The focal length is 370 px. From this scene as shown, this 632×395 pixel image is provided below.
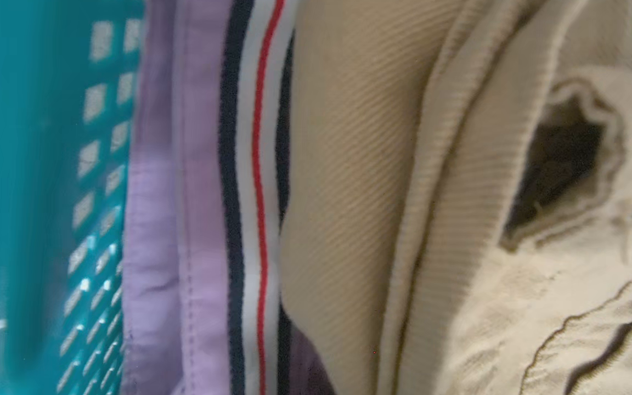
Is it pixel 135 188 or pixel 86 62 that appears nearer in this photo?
pixel 86 62

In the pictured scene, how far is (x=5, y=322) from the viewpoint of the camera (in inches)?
3.24

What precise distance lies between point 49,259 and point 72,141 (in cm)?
2.3

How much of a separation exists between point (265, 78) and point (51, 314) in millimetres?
66

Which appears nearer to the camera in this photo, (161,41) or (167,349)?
(161,41)

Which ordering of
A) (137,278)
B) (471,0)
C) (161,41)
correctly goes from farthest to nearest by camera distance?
(137,278) > (161,41) > (471,0)

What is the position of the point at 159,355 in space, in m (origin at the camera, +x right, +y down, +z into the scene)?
(-0.046, 0.045, 0.131)

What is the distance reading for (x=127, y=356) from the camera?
0.132 meters

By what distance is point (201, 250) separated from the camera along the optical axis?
113mm

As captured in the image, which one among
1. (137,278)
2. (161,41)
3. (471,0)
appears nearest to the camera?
(471,0)

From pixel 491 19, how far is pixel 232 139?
2.74 inches

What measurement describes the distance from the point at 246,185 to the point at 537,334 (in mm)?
122

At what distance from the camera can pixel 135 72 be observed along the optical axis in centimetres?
9.5

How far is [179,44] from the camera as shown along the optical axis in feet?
0.298

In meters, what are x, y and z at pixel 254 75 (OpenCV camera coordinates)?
(-0.015, -0.030, 0.096)

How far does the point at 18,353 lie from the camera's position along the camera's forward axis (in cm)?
8.8

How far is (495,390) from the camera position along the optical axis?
0.460ft

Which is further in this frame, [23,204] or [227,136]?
[227,136]

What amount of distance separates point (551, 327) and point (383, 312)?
0.332ft

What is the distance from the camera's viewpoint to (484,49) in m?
0.065

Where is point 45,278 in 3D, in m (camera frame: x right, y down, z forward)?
(-0.051, 0.014, 0.086)

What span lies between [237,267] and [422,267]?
0.060 metres

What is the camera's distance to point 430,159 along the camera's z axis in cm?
7.0
